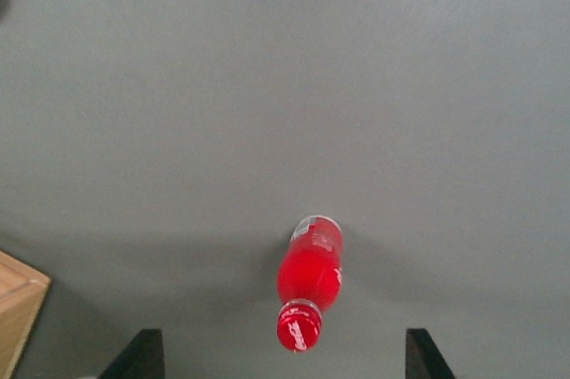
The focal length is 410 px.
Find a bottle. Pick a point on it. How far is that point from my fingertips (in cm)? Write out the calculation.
Where the fingertips would meet: pixel (279, 337), depth ≈ 15.5 cm
Bottle: pixel (308, 278), depth ≈ 28.8 cm
Forward = object depth − fingertip depth = 28.8 − 15.5 = 13.3 cm
Right of the fingertips ≈ 1.2 cm
Down from the fingertips ≈ 0.4 cm
Straight-line distance = √(forward² + right² + down²) = √(13.3² + 1.2² + 0.4²) = 13.4 cm
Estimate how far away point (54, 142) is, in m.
0.427
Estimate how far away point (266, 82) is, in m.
0.400
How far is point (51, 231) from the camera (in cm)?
44.9
